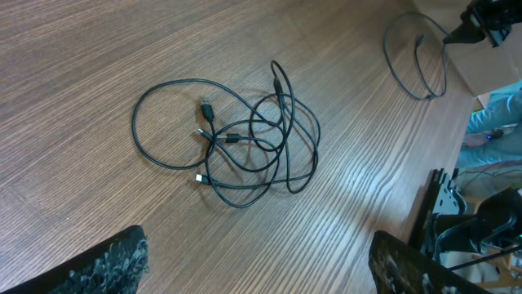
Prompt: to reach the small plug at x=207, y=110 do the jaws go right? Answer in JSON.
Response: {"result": false}

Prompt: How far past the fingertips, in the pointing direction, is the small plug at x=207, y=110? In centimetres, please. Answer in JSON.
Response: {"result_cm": 24.5}

